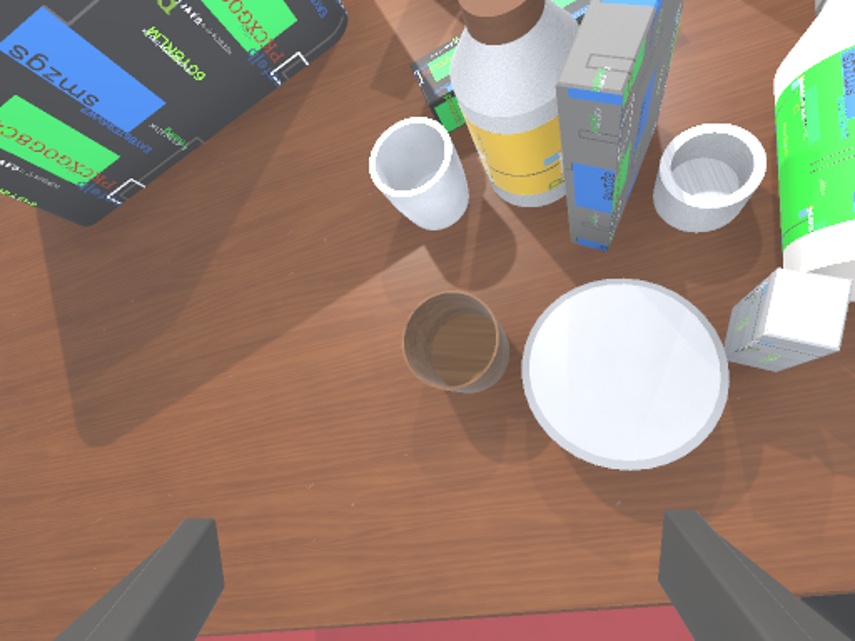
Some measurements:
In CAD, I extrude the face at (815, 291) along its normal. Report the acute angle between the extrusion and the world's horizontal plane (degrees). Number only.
90

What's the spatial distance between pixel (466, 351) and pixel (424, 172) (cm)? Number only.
11.5

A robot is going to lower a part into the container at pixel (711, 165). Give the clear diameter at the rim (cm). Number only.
3.4

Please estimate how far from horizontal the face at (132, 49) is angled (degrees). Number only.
90

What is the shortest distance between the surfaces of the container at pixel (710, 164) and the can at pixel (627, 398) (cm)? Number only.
4.1

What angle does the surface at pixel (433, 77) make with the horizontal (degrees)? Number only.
0

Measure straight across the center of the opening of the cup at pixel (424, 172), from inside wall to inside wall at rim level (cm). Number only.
3.9

